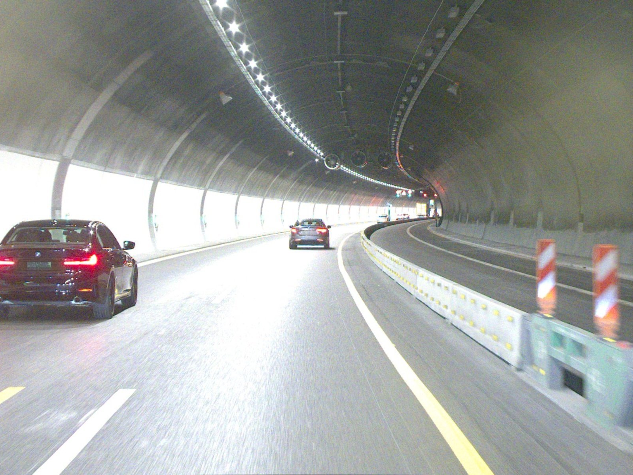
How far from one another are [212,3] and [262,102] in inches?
1162

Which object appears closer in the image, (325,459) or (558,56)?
(325,459)

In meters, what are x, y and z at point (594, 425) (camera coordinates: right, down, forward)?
(2.03, 1.36, 9.94)

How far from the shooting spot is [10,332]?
1763 centimetres

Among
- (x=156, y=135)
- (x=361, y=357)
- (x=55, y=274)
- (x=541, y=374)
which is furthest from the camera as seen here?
(x=156, y=135)

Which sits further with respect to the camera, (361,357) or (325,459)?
(361,357)

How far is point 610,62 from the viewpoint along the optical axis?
117 ft

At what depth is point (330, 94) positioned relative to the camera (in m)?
73.8

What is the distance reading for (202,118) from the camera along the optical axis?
5623cm

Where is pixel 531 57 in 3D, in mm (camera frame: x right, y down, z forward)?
(6754, -5595, 42651)

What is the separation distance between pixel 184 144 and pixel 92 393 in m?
46.0

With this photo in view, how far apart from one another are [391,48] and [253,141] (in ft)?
89.3

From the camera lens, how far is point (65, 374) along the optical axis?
42.8 feet

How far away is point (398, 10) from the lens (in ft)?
143

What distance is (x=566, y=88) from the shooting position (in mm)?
42762

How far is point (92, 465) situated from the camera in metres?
8.31

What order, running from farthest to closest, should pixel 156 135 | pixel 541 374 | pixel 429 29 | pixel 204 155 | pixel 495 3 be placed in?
1. pixel 204 155
2. pixel 156 135
3. pixel 429 29
4. pixel 495 3
5. pixel 541 374

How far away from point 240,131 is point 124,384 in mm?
58452

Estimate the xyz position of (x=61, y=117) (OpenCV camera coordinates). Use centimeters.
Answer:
(-644, -301, 3409)

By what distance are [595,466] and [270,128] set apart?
7153cm

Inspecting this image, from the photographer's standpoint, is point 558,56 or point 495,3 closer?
point 495,3

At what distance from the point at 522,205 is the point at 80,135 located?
35782mm

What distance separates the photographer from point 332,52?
181 ft
